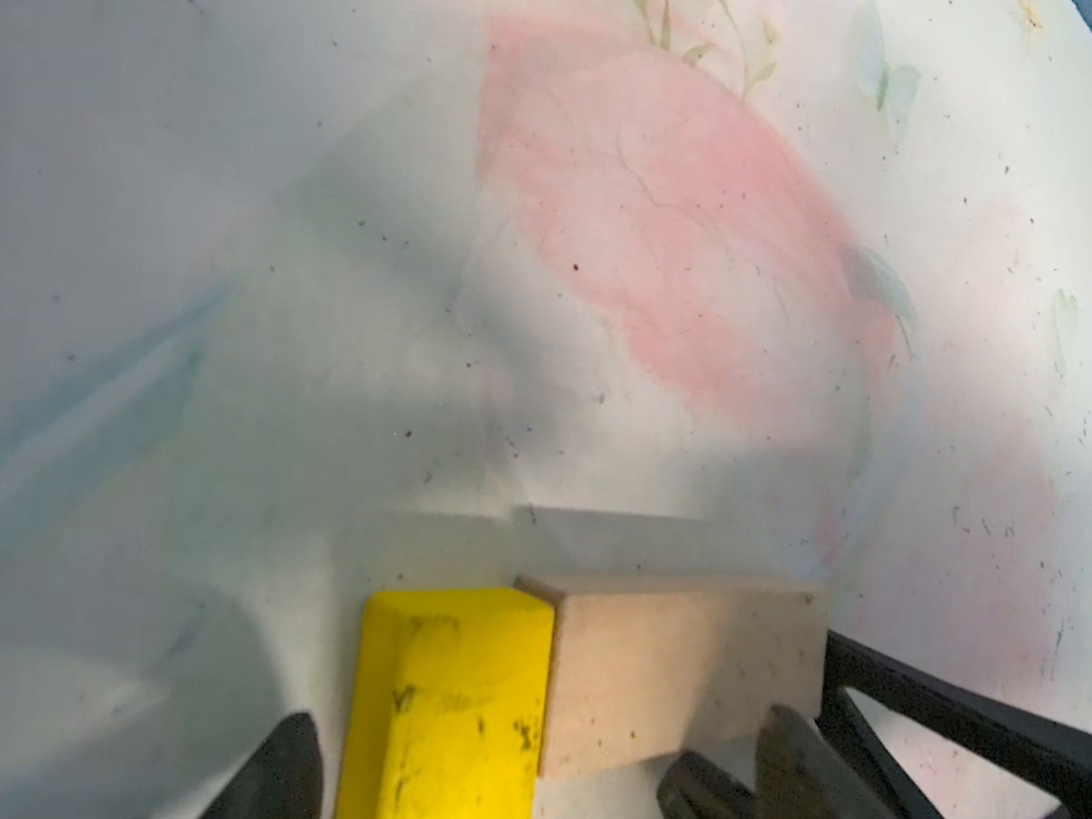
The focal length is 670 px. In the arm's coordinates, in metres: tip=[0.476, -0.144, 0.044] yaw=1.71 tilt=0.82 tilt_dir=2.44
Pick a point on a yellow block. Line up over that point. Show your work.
Yellow block: at (450, 681)
Where the gripper would land: (479, 680)
Error right in the picture ≈ -0.005 m
Error up in the picture ≈ 0.001 m
Picture right, in the arm's axes = (cos(yaw), sin(yaw)) = (cos(1.71), sin(1.71)) = (-0.139, 0.990)
Picture up, in the arm's axes = (-sin(yaw), cos(yaw)) = (-0.990, -0.139)
Move = error right * picture right + error up * picture up = -0.005 * (-0.139, 0.990) + 0.001 * (-0.990, -0.139) = (0.000, -0.005) m
Target = tip + move = (0.476, -0.144) + (0.000, -0.005) = (0.476, -0.149) m
Distance to move = sqrt(0.000^2 + (-0.005)^2) = 0.005 m
Lined up before moving (within 0.02 m)? 0.005 < 0.02, so yes
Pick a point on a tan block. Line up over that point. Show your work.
Tan block: at (676, 652)
Where the gripper would land: (479, 680)
Error right in the picture ≈ 0.046 m
Error up in the picture ≈ -0.006 m, after correcting for the viewing angle (in raw pixels, the point is above the landing spot)
Picture right, in the arm's axes = (cos(yaw), sin(yaw)) = (cos(1.71), sin(1.71)) = (-0.139, 0.990)
Picture up, in the arm's axes = (-sin(yaw), cos(yaw)) = (-0.990, -0.139)
Move = error right * picture right + error up * picture up = 0.046 * (-0.139, 0.990) + (-0.006) * (-0.990, -0.139) = (0.000, 0.046) m
Target = tip + move = (0.476, -0.144) + (0.000, 0.046) = (0.476, -0.098) m
Distance to move = sqrt(0.000^2 + 0.046^2) = 0.046 m
Lined up before moving (within 0.02 m)? 0.046 >= 0.02, so no
